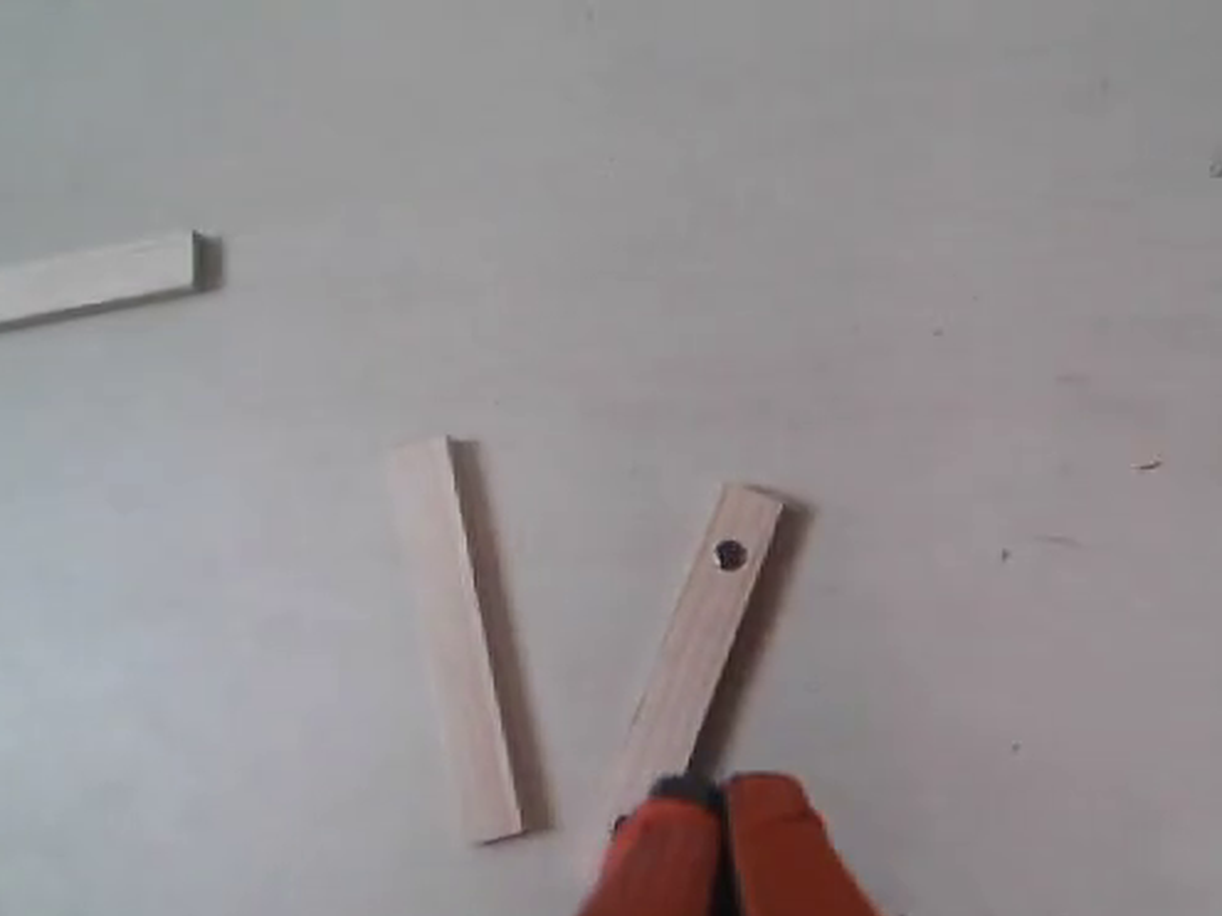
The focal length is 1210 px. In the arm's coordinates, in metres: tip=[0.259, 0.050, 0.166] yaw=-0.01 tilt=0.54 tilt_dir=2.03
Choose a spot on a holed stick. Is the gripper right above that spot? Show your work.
Holed stick: pixel (699, 648)
Spot straight below the gripper: (910, 759)
Gap right in the image ≈ -0.052 m
Gap up in the image ≈ 0.025 m
Image right, in the arm's axes = (cos(yaw), sin(yaw)) = (cos(-0.01), sin(-0.01)) = (1.000, -0.010)
Image up, in the arm's axes = (-sin(yaw), cos(yaw)) = (0.010, 1.000)
Move = gap right × image right + gap up × image up = -0.052 × (1.000, -0.010) + 0.025 × (0.010, 1.000) = (-0.052, 0.026) m
Target = tip + move = (0.259, 0.050) + (-0.052, 0.026) = (0.207, 0.076) m
Distance to move = √((-0.052)² + 0.026²) = 0.058 m
Lined up (within 0.02 m)? 0.058 ≥ 0.02, so no
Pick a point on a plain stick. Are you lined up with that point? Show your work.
Plain stick: pixel (457, 633)
Spot straight below the gripper: (910, 759)
Gap right in the image ≈ -0.121 m
Gap up in the image ≈ 0.029 m
Image right, in the arm's axes = (cos(yaw), sin(yaw)) = (cos(-0.01), sin(-0.01)) = (1.000, -0.010)
Image up, in the arm's axes = (-sin(yaw), cos(yaw)) = (0.010, 1.000)
Move = gap right × image right + gap up × image up = -0.121 × (1.000, -0.010) + 0.029 × (0.010, 1.000) = (-0.121, 0.030) m
Target = tip + move = (0.259, 0.050) + (-0.121, 0.030) = (0.138, 0.080) m
Distance to move = √((-0.121)² + 0.030²) = 0.125 m
Lined up (within 0.02 m)? 0.125 ≥ 0.02, so no
